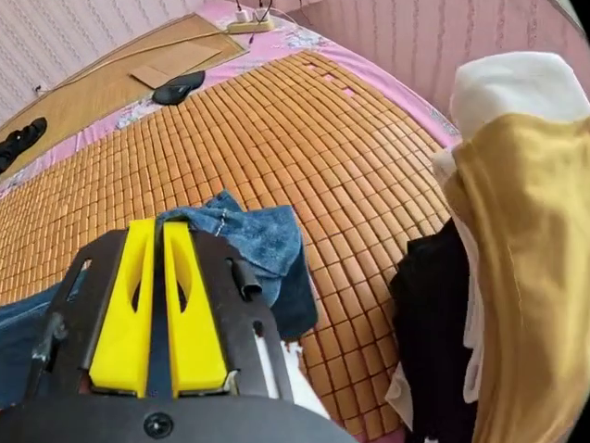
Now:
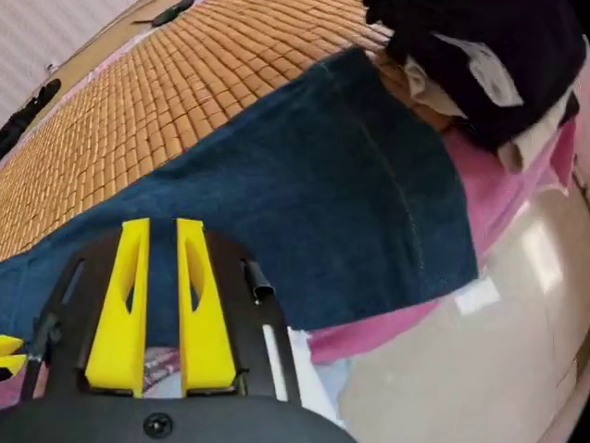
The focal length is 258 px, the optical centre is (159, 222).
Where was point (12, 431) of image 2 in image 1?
on the gripper
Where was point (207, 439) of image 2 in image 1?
on the gripper
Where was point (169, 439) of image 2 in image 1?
on the gripper
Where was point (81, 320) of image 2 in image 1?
on the gripper
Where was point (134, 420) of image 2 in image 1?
on the gripper
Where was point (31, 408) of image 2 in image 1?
on the gripper
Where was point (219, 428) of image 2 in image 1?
on the gripper
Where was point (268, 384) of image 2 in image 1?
on the gripper
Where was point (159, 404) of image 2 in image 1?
on the gripper
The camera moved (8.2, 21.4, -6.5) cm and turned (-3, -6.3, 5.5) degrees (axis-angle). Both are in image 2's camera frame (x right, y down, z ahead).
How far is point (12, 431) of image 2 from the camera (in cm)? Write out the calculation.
Match in image 1: it moves with the camera, so can't triangulate
Estimated depth ≈ 3.9 cm
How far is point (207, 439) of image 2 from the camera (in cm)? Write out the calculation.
Match in image 1: it moves with the camera, so can't triangulate
Estimated depth ≈ 4.0 cm
